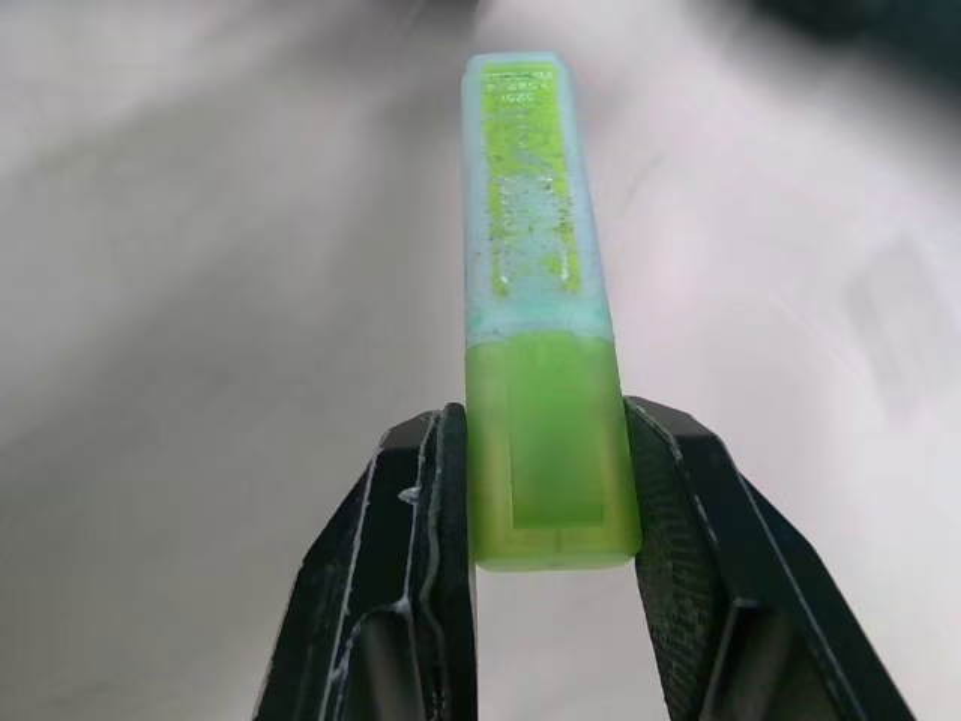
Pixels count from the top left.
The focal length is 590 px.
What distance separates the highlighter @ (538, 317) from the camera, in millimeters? 94 millimeters
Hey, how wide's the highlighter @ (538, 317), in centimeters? 2.3 centimeters
